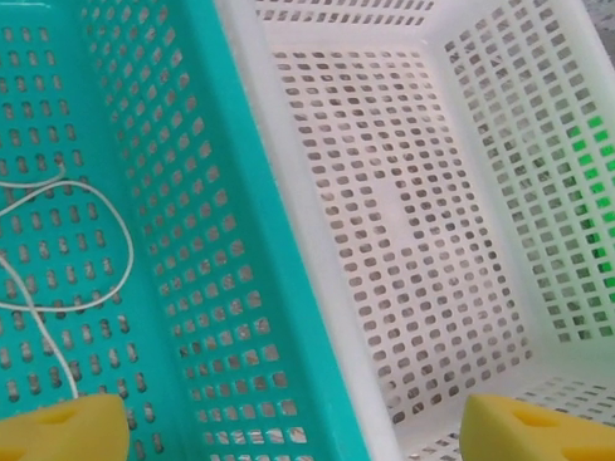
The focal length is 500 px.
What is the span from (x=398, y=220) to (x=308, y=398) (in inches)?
7.45

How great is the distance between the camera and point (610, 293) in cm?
33.8

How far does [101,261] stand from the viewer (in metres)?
0.244

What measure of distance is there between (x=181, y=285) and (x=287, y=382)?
76 millimetres

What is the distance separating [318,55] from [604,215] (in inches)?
8.81

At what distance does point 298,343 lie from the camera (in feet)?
0.571

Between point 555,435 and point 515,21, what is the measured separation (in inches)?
14.14

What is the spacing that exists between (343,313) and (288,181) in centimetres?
5.4

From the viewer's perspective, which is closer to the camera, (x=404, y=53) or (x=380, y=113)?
(x=380, y=113)

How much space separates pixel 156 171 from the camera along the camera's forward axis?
0.760 feet

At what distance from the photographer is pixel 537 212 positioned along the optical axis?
1.211 feet

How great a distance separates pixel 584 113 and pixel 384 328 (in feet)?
0.654

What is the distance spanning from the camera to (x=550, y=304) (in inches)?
14.41

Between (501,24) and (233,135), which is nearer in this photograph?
(233,135)

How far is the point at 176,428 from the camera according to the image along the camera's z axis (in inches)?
9.36

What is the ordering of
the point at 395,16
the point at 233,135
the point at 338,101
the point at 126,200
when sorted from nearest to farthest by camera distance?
the point at 233,135, the point at 126,200, the point at 338,101, the point at 395,16

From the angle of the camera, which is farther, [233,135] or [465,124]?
[465,124]

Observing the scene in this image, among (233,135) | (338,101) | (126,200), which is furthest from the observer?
(338,101)

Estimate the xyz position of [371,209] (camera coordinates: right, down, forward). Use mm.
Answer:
(43, -14, 333)

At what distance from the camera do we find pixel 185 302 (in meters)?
0.231

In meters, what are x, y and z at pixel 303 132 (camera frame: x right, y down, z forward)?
(-0.003, -0.066, 0.333)

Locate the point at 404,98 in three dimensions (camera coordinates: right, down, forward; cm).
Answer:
(7.4, -10.1, 38.3)

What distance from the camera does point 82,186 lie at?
249 millimetres
